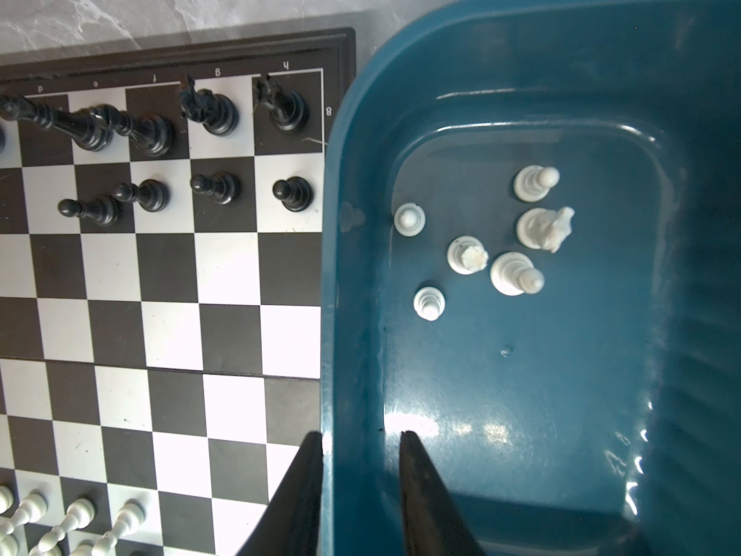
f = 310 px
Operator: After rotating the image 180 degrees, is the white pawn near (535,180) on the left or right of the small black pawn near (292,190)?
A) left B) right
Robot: A) left
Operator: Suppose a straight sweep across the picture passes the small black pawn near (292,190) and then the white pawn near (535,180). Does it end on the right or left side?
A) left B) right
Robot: B) right
